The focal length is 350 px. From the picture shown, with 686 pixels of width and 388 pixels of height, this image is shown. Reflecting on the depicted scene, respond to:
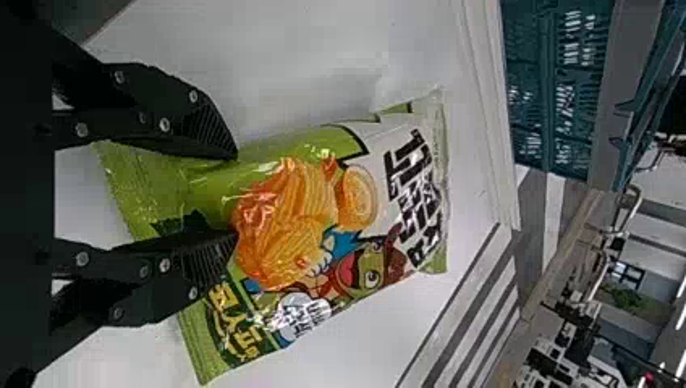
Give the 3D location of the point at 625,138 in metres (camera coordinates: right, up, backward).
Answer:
(0.309, 0.061, -0.389)

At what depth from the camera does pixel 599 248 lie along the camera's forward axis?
6.203 metres

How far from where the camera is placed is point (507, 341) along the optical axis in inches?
224.61

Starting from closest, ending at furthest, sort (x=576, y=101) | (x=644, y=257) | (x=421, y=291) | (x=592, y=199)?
(x=576, y=101), (x=421, y=291), (x=592, y=199), (x=644, y=257)

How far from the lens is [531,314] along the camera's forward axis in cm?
577.9

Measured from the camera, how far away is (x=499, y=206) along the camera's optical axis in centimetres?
60.2

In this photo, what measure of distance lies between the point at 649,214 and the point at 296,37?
580.80 inches

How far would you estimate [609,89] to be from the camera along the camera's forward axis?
0.346 metres

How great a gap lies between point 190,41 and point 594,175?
50.3 cm

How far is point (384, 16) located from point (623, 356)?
264.42 inches

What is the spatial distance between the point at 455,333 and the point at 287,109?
365.8 centimetres

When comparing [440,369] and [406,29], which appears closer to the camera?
[406,29]

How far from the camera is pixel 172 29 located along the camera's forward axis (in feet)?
0.595

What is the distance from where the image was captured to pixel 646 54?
0.973 ft

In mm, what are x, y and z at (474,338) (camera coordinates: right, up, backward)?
(1468, -1702, -4064)

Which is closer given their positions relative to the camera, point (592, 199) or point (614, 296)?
point (592, 199)

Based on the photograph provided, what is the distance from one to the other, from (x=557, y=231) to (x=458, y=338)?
121.61 inches

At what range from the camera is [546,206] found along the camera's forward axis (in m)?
4.321

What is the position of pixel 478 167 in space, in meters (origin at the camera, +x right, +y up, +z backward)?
(0.188, 0.037, -0.509)

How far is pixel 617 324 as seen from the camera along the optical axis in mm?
11408

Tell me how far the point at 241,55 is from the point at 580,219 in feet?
23.942

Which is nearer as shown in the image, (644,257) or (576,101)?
(576,101)

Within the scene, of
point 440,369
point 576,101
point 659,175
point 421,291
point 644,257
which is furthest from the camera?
point 644,257
